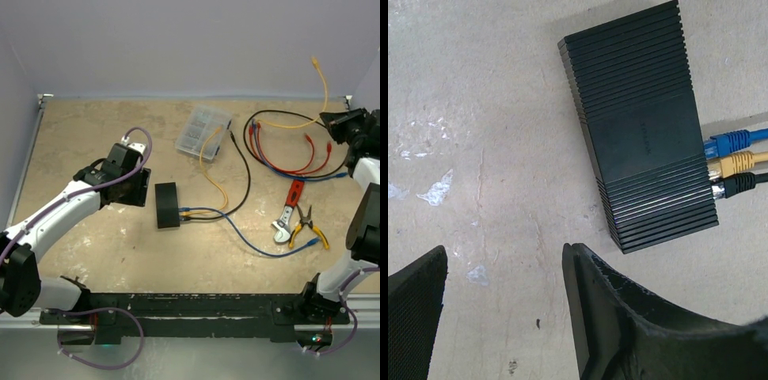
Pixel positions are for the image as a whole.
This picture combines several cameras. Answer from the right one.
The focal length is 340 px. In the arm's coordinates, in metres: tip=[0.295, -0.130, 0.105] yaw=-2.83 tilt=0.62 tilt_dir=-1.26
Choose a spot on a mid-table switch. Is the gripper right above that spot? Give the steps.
Mid-table switch: pixel (643, 127)
Where the gripper would land: (516, 198)
Gap right in the picture ≈ 0.076 m
Gap up in the picture ≈ 0.050 m
Picture right, in the arm's axes = (cos(yaw), sin(yaw)) = (cos(-2.83), sin(-2.83)) = (-0.952, -0.307)
Picture up, in the arm's axes = (-sin(yaw), cos(yaw)) = (0.307, -0.952)
Move = gap right · picture right + gap up · picture up = 0.076 · (-0.952, -0.307) + 0.050 · (0.307, -0.952) = (-0.057, -0.071) m
Goal = tip + move = (0.295, -0.130) + (-0.057, -0.071) = (0.238, -0.201) m
Length of the move = √((-0.057)² + (-0.071)²) = 0.091 m
Lined up (within 0.02 m)? 0.091 ≥ 0.02, so no
